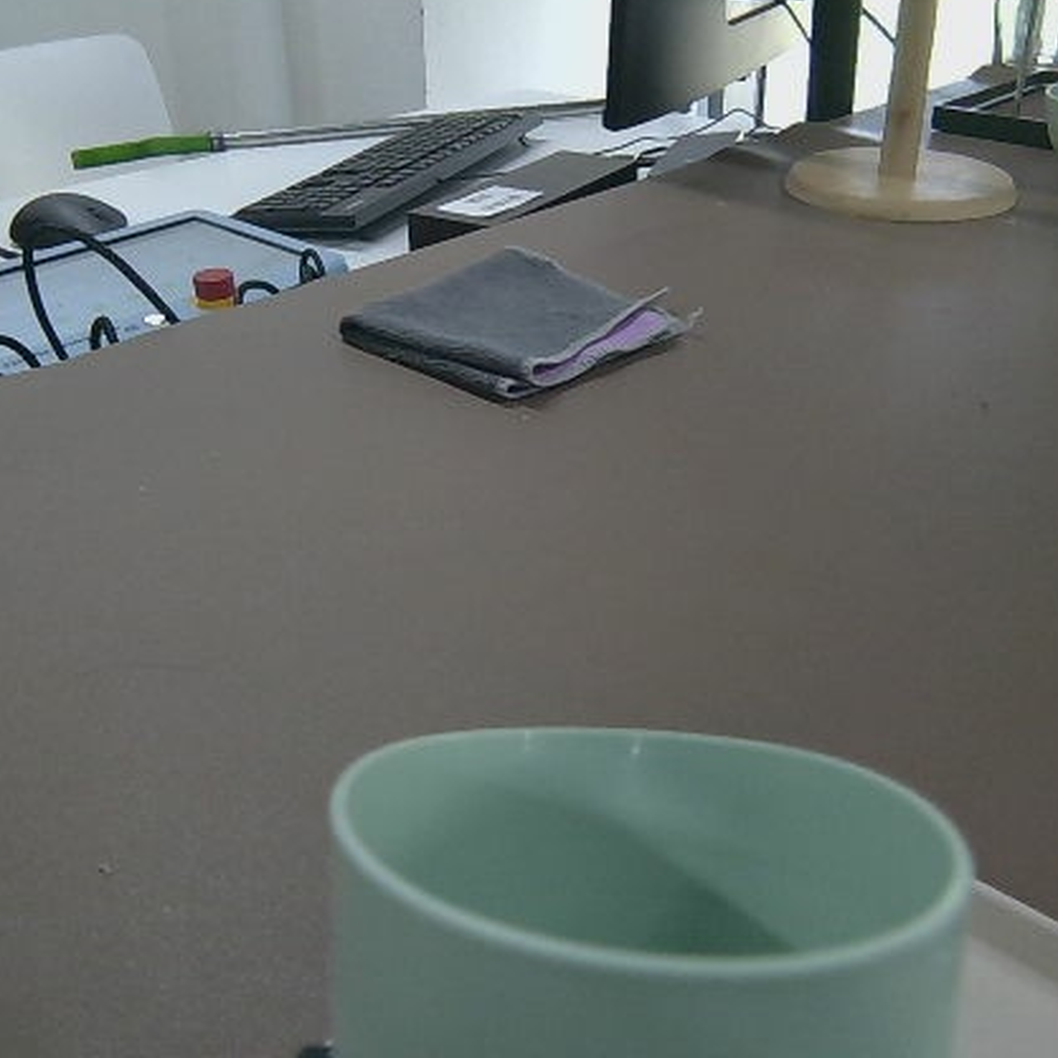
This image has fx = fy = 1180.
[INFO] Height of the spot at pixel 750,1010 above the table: 0.111 meters
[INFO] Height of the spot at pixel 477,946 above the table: 0.116 meters
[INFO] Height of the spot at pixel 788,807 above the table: 0.090 meters
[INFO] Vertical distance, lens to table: 0.217 meters
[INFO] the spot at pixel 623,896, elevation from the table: 0.082 meters
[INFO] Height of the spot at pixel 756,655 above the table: 0.000 meters
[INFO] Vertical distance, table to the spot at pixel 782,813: 0.089 meters
